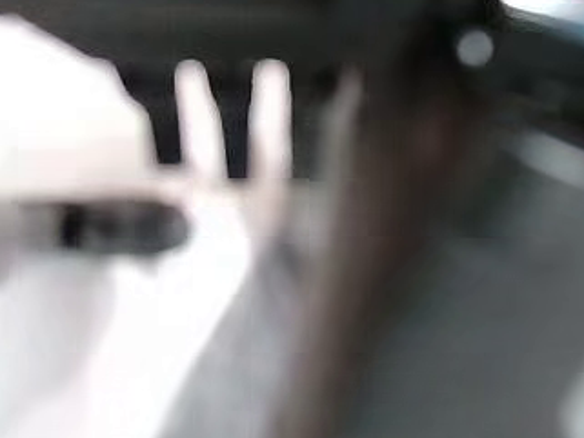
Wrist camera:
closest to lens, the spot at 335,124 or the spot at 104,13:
spot at 104,13
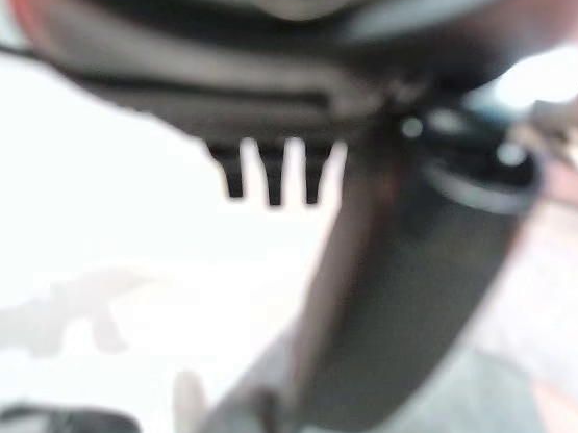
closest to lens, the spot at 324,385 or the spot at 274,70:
spot at 274,70
